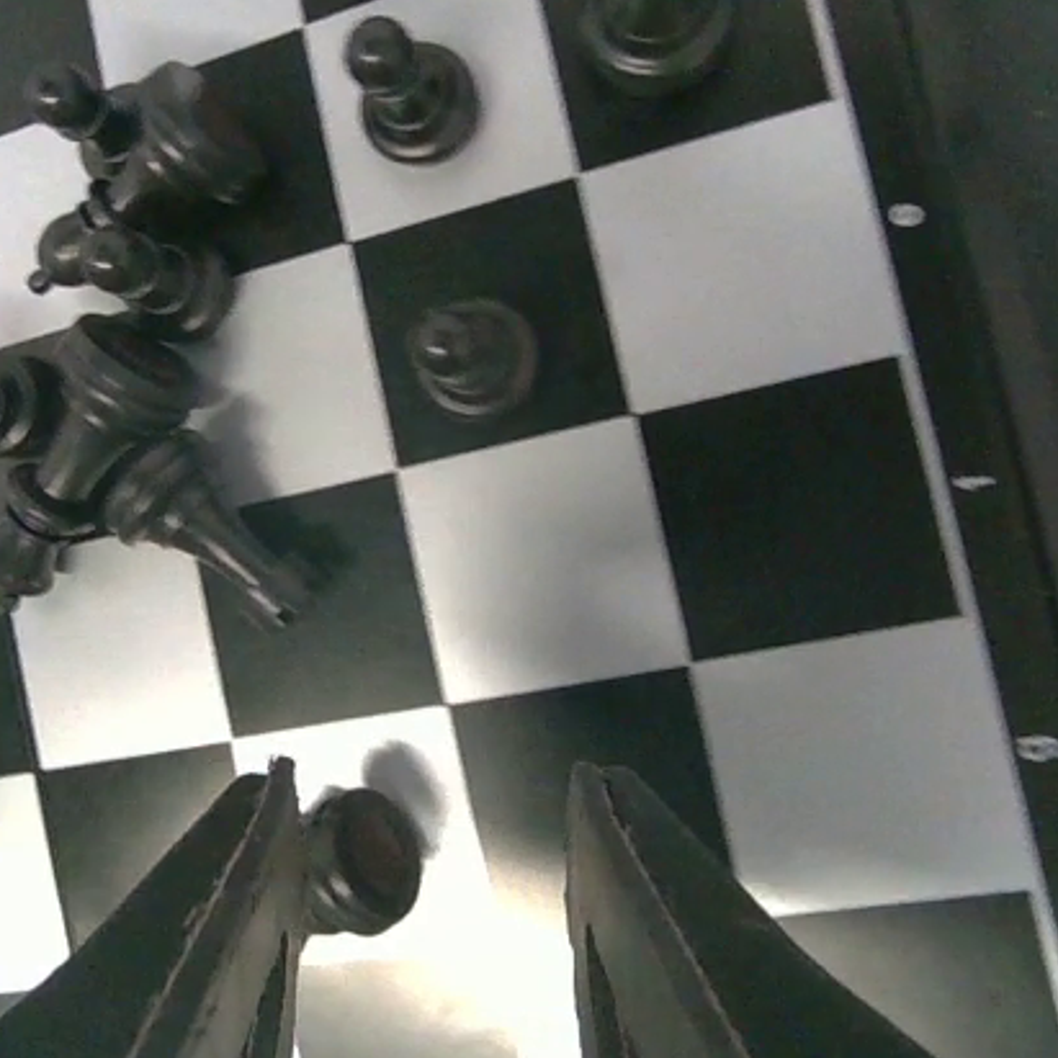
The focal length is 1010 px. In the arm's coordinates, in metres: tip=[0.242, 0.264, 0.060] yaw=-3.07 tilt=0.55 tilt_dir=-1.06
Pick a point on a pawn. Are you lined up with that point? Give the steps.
Pawn: pixel (418, 83)
Going straight down, the gripper lands at: (501, 741)
Error right in the picture ≈ -0.006 m
Error up in the picture ≈ 0.081 m
Picture right, in the arm's axes = (cos(yaw), sin(yaw)) = (cos(-3.07), sin(-3.07)) = (-0.997, -0.072)
Picture up, in the arm's axes = (-sin(yaw), cos(yaw)) = (0.072, -0.997)
Move = error right × picture right + error up × picture up = -0.006 × (-0.997, -0.072) + 0.081 × (0.072, -0.997) = (0.012, -0.080) m
Target = tip + move = (0.242, 0.264) + (0.012, -0.080) = (0.254, 0.184) m
Distance to move = √(0.012² + (-0.080)²) = 0.081 m
Lined up (within 0.02 m)? 0.081 ≥ 0.02, so no
